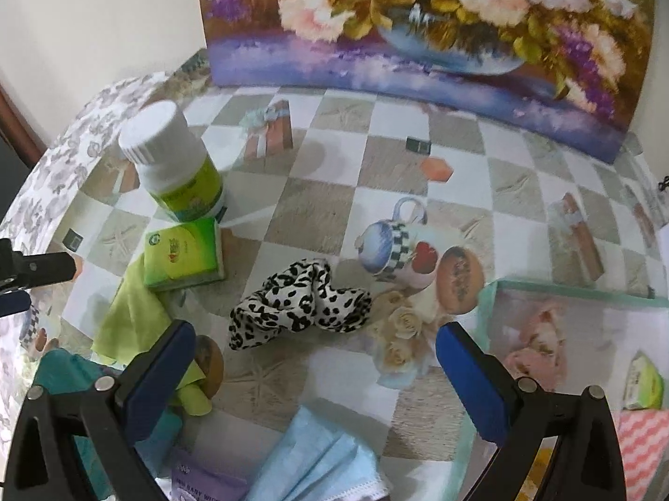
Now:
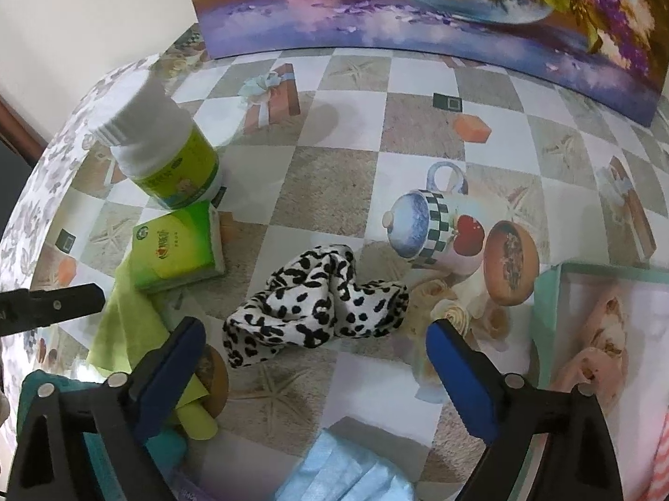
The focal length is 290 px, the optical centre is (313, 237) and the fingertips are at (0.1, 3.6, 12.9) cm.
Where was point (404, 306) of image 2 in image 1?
[368, 308]
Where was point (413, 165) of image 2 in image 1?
[383, 199]
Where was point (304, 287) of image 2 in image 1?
[293, 287]
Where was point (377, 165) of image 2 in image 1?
[354, 198]
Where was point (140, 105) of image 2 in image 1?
[169, 134]
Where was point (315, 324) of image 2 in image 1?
[301, 312]
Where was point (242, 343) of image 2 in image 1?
[243, 328]
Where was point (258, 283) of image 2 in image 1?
[254, 286]
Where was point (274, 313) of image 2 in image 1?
[270, 304]
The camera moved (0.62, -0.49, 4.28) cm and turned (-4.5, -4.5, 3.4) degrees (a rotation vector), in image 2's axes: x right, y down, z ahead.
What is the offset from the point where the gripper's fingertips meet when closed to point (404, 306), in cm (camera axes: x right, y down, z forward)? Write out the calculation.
In image 1: (368, 308)
Lens distortion: small
Corrected for the turn = (368, 308) rotated by (4.5, 4.5, -3.4) degrees = (394, 281)
Shift in y = 281 - 306 = -25 px
Pixels from centre = 281 - 237 = 44 px
Depth = (focal length · move down - pixels from centre · move ahead) / shift = (290 · (-0.49) - 44 · 4.28) / (-25) = (-142.1 - 188.32) / (-25) = -330.42 / (-25) = 13.2 cm
Right of the camera ≈ 4.4 cm
Down from the camera ≈ 3.3 cm
From the fingertips = (right, down, depth) - fingertips = (4.4, 3.3, 13.2) - (0.1, 3.6, 12.9) = (4.3, -0.3, 0.3) cm
Between the fingers? maybe
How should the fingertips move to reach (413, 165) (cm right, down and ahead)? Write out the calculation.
In image 1: (383, 199)
Lens distortion: small
Corrected for the turn = (383, 199) rotated by (4.5, 4.5, -3.4) degrees = (406, 169)
Shift in x = 406 - 413 = -7 px, too small to triangulate
Depth by eye ≈ 18.2 cm
Right of the camera ≈ 6.7 cm
Down from the camera ≈ -4.8 cm
From the fingertips = (right, down, depth) - fingertips = (6.7, -4.8, 18.2) - (0.1, 3.6, 12.9) = (6.6, -8.4, 5.3) cm
Between the fingers? no
